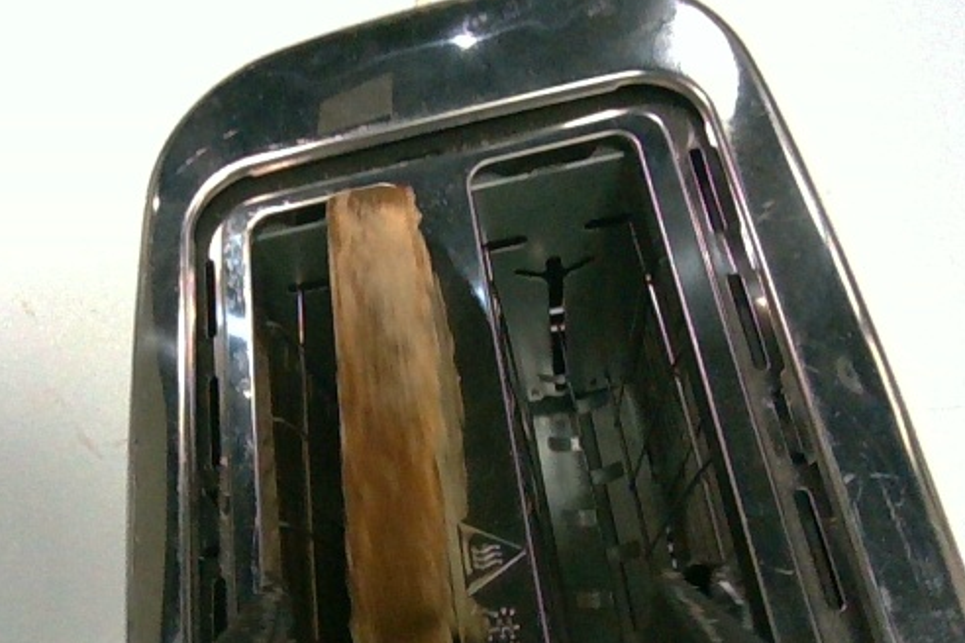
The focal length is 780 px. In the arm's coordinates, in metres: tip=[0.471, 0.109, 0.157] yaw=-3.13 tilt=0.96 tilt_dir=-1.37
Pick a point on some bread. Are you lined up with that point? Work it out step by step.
Bread: pixel (395, 506)
Spot straight below the gripper: (479, 640)
Error right in the image ≈ -0.009 m
Error up in the image ≈ 0.017 m
Image right, in the arm's axes = (cos(yaw), sin(yaw)) = (cos(-3.13), sin(-3.13)) = (-1.000, -0.012)
Image up, in the arm's axes = (-sin(yaw), cos(yaw)) = (0.012, -1.000)
Move = error right × image right + error up × image up = -0.009 × (-1.000, -0.012) + 0.017 × (0.012, -1.000) = (0.009, -0.017) m
Target = tip + move = (0.471, 0.109) + (0.009, -0.017) = (0.480, 0.092) m
Distance to move = √(0.009² + (-0.017)²) = 0.019 m
Lined up (within 0.02 m)? 0.019 < 0.02, so yes
